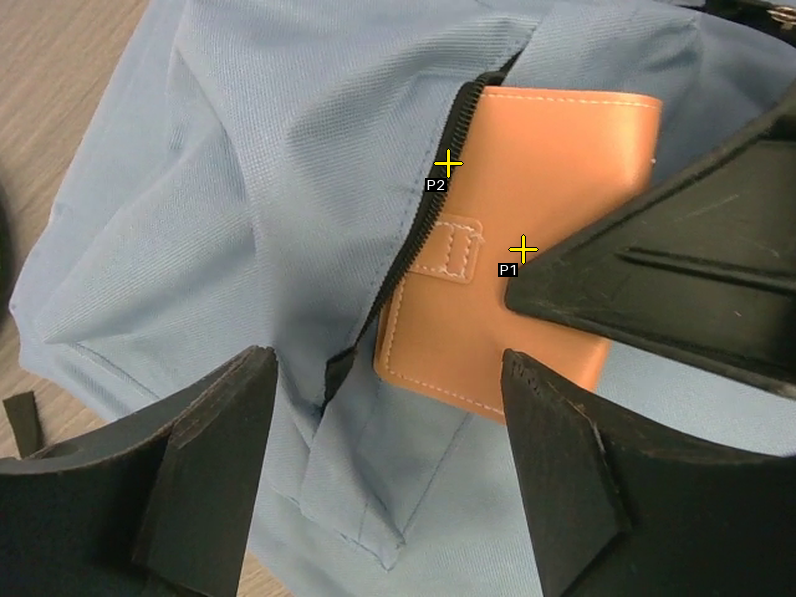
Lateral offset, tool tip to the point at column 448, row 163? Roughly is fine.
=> right 2 cm
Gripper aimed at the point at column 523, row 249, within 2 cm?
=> no
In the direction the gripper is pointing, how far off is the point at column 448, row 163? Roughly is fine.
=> 5 cm
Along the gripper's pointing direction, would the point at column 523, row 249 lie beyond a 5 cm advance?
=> no
